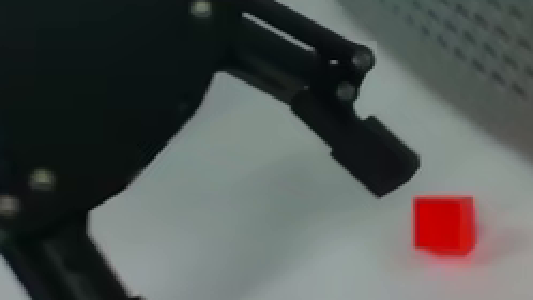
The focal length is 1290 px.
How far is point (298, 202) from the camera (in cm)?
43.7
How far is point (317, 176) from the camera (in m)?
0.45
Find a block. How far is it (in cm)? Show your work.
Position in the image: (444, 217)
Endpoints: (414, 227), (474, 227)
Span in pixels = 474 - 414 = 60 px
True span ≈ 1.8 cm
Depth = focal length * true span / span in pixels = 1290 * 1.8 / 60 = 38.7 cm
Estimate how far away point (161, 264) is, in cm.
44.0
